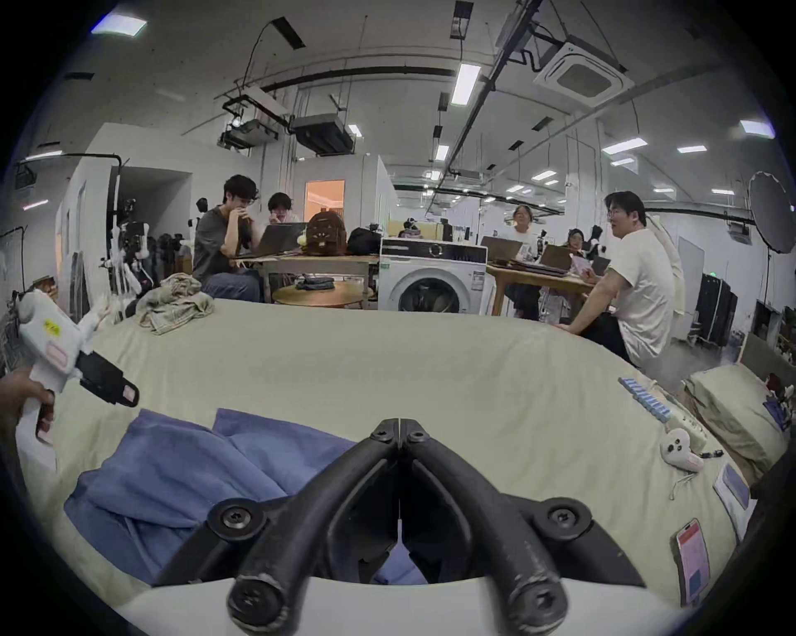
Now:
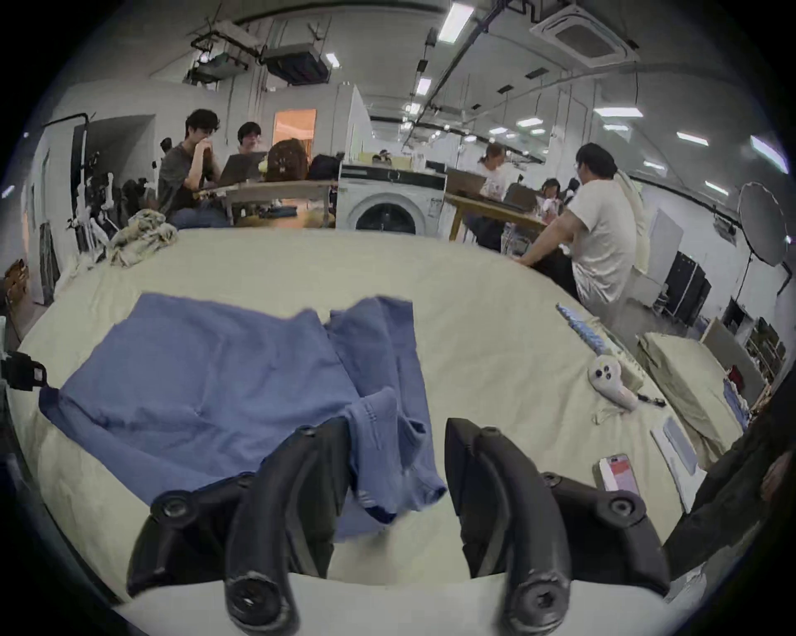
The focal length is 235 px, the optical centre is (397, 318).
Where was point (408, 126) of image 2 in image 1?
[430, 192]
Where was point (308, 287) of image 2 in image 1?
[375, 393]
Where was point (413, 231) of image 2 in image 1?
[457, 306]
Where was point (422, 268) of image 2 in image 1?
[489, 359]
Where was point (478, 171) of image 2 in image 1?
[511, 236]
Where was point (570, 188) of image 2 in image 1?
[593, 236]
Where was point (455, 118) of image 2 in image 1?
[473, 181]
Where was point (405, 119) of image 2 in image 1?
[426, 185]
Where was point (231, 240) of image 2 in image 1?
[273, 320]
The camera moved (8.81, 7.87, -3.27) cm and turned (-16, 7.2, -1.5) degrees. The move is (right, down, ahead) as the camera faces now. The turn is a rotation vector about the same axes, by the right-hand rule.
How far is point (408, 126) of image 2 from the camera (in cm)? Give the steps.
Same point in image 1: (430, 192)
Lens distortion: too large to triangulate
Depth by eye: about 564.8 cm
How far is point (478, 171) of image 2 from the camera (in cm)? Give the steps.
Same point in image 1: (511, 236)
Lens distortion: too large to triangulate
Depth by eye: about 186.4 cm
